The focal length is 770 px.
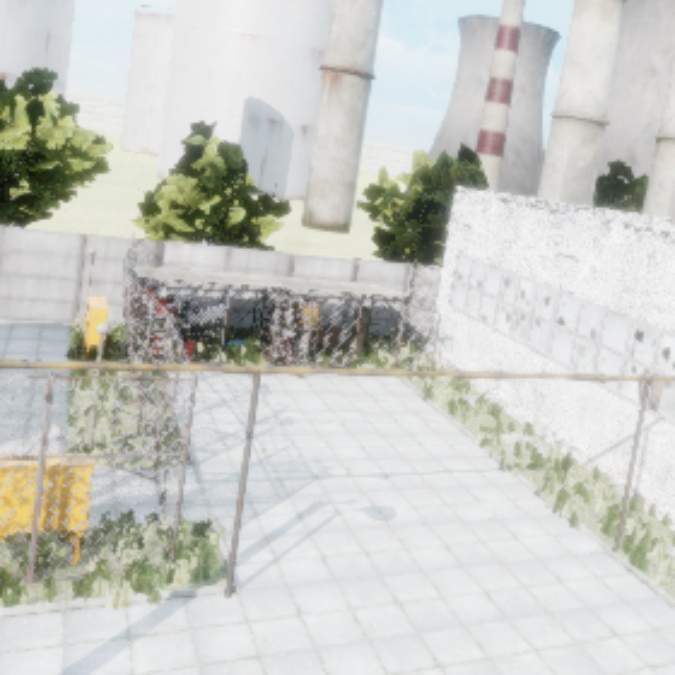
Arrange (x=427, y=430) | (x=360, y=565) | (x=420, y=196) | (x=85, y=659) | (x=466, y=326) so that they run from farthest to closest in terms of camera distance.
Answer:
(x=420, y=196), (x=466, y=326), (x=427, y=430), (x=360, y=565), (x=85, y=659)

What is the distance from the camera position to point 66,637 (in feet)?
47.6

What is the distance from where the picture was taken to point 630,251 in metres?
22.4

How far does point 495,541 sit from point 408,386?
1218 cm

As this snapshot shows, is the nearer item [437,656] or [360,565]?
[437,656]

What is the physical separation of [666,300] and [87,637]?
52.6 feet

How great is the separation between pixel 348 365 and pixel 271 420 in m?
7.35

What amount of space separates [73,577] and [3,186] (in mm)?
23702

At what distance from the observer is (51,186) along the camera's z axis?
37165 millimetres

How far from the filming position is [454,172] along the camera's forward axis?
3871cm

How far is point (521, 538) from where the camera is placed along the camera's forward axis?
63.3ft

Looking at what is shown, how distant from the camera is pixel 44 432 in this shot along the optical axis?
50.0ft

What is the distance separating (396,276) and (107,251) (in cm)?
1305

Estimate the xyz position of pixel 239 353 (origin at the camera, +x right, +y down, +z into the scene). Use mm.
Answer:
(-3622, 480, 32197)

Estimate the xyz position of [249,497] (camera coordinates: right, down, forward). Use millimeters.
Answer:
(-1960, 3838, 20158)

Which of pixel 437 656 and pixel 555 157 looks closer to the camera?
pixel 437 656

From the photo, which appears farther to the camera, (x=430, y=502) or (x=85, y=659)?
(x=430, y=502)

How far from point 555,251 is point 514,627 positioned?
14.3 m

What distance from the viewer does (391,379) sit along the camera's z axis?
31476mm

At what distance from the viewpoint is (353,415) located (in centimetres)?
2676

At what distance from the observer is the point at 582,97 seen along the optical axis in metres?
35.2

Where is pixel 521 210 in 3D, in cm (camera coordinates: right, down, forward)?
(713, -485, 2838)

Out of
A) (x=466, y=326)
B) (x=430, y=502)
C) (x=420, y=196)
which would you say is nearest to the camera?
(x=430, y=502)
